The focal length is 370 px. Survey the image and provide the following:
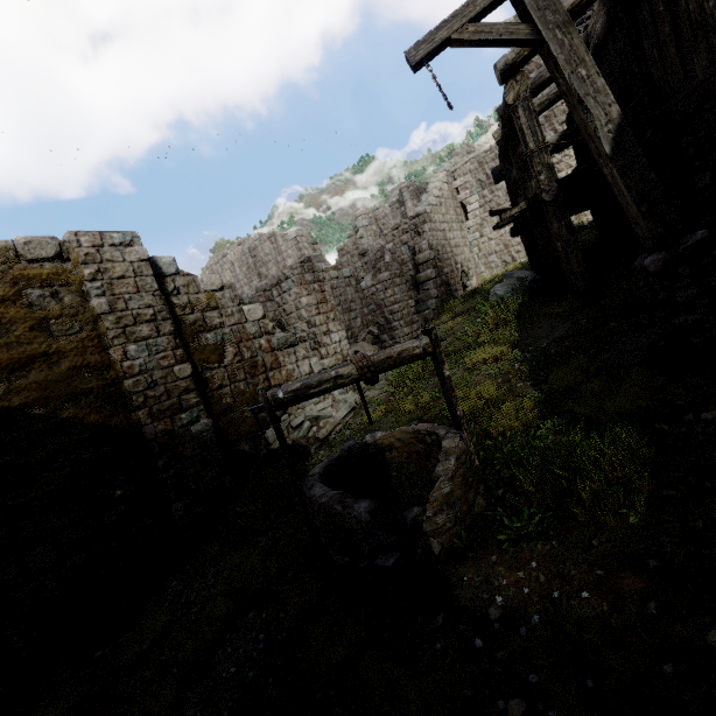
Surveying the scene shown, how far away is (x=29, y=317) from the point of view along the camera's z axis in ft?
21.8

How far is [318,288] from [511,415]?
8141mm

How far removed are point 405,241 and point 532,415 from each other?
654 inches

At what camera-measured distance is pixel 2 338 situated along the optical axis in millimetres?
6338

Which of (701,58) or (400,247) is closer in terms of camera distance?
(701,58)

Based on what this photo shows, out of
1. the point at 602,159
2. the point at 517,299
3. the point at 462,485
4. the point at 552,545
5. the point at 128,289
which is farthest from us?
the point at 517,299

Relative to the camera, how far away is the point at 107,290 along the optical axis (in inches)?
291

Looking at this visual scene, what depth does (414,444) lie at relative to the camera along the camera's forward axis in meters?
5.06

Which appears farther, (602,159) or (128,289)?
(128,289)

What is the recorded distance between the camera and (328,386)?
4.22 metres

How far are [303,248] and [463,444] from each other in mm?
22928

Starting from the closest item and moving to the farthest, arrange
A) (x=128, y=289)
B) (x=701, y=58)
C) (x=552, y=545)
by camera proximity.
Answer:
(x=552, y=545) < (x=701, y=58) < (x=128, y=289)

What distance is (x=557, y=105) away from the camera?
18.1 m

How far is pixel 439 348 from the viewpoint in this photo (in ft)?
14.5

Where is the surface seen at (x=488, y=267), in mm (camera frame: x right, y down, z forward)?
(7984, -5528, 22844)

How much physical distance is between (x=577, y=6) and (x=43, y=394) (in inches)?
475

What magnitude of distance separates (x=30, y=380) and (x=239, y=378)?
4.03m

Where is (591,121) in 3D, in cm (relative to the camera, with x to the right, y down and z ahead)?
(253, -255, 402)

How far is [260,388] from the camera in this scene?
4085mm

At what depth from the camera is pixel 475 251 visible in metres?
22.9

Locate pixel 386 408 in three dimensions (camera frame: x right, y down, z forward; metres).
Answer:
(0.68, 1.20, 8.80)

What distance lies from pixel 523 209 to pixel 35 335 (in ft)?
33.6

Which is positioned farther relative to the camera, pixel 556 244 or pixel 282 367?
pixel 282 367
